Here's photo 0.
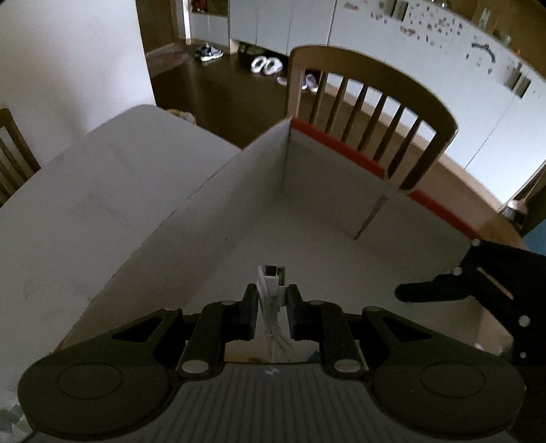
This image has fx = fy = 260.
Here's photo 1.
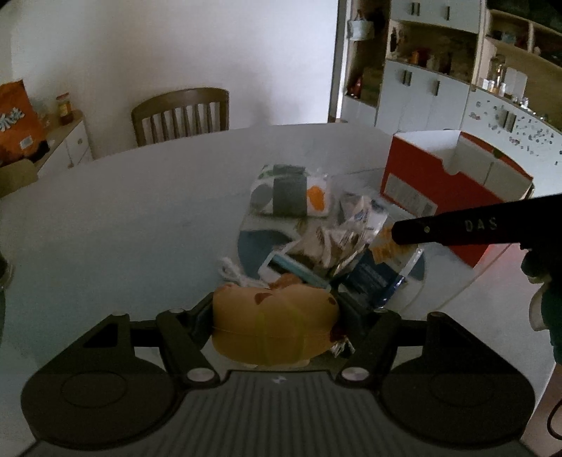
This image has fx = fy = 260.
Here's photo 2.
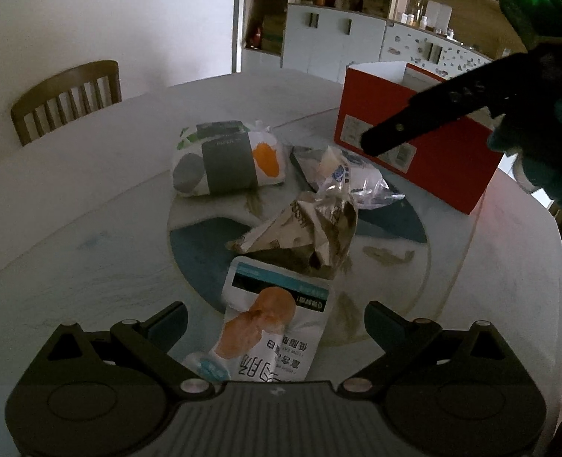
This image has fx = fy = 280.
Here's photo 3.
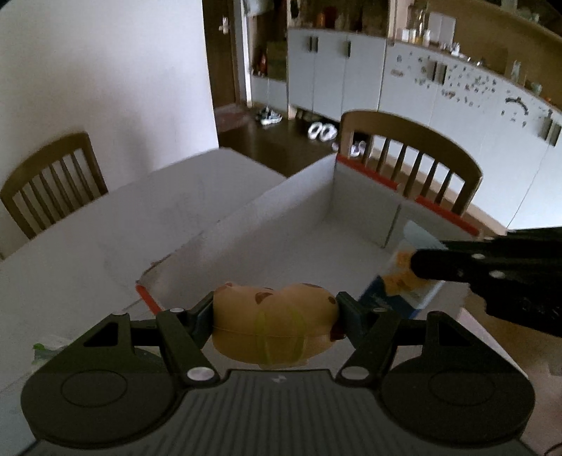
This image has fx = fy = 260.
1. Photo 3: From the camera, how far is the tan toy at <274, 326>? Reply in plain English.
Its depth is about 4.1 in.
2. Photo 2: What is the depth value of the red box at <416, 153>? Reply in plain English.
Estimated at 11.4 in.
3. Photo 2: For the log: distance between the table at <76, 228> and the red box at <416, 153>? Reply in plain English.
~14.5 in
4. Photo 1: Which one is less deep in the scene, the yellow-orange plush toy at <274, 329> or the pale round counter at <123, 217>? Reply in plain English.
The yellow-orange plush toy is nearer.
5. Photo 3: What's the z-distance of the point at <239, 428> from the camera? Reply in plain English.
Looks like 1.6 in.
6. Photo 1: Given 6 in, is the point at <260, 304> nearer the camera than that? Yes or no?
Yes
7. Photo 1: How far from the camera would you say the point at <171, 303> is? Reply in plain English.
8.6 in from the camera.
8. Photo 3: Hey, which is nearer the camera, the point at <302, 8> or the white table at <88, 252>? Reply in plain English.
The white table at <88, 252>, it seems.
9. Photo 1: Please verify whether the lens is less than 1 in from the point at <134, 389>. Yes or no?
No
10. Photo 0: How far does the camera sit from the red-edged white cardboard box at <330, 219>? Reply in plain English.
Estimated at 11.0 in.
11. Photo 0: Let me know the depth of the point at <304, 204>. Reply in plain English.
Somewhere near 11.3 in.
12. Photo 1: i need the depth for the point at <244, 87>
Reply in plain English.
42.3 in.
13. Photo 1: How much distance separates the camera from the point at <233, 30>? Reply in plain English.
I'd say 34.8 in.
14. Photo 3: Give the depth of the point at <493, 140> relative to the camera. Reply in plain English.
Estimated at 47.0 in.
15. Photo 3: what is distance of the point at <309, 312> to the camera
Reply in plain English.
Roughly 4.4 in.
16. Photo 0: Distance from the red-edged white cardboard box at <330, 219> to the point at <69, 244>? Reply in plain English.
Straight line: 13.4 in.
